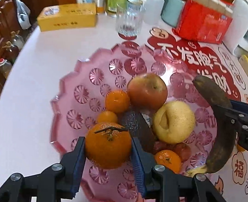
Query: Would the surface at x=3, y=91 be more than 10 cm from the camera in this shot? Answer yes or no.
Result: Yes
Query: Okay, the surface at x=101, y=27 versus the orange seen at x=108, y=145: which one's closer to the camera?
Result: Closer: the orange seen at x=108, y=145
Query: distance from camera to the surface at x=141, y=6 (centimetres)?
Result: It's roughly 42.2 cm from the lens.
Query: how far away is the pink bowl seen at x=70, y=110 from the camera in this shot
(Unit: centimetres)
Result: I'd say 18.8 cm.
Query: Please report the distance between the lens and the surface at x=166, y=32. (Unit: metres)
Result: It's roughly 0.446 m from the lens.
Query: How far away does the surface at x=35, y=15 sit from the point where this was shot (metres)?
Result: Approximately 1.389 m.
